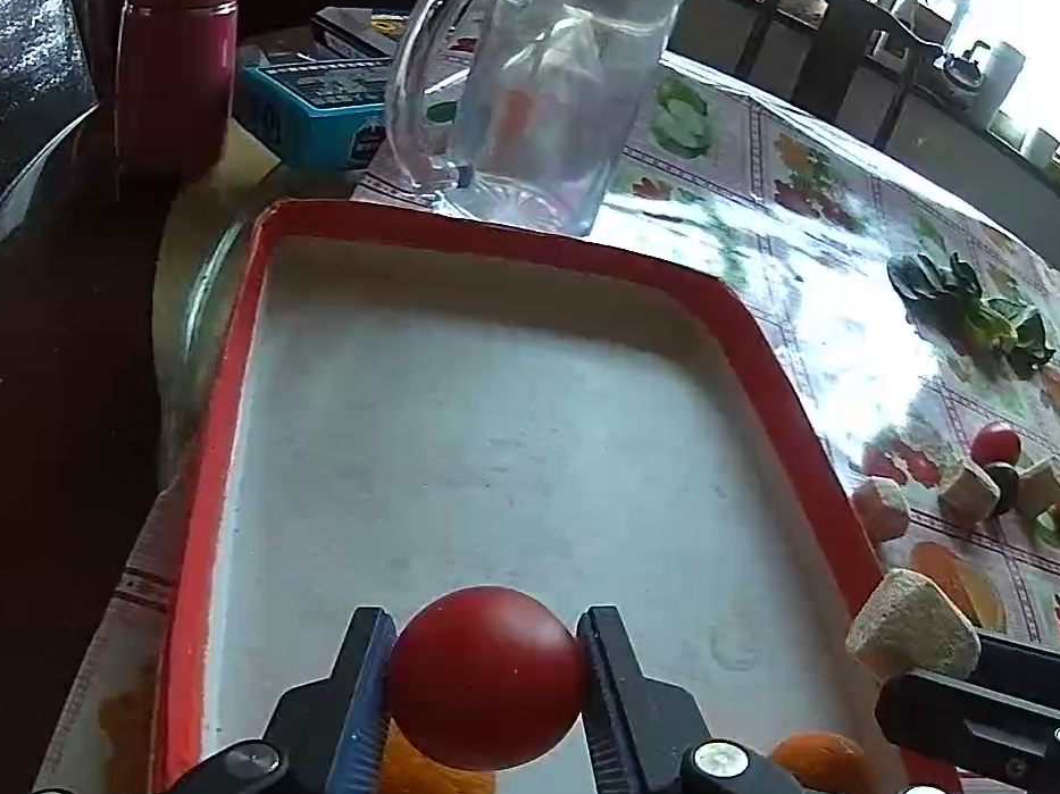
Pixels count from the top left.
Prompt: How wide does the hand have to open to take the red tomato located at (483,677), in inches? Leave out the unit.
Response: 1.2

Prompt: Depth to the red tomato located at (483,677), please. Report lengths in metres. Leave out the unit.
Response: 0.102

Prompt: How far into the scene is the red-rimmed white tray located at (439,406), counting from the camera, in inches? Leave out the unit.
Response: 9.4

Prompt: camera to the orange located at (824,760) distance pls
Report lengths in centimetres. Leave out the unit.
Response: 14.9

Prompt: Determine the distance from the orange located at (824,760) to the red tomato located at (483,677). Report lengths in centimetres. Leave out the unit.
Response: 10.7

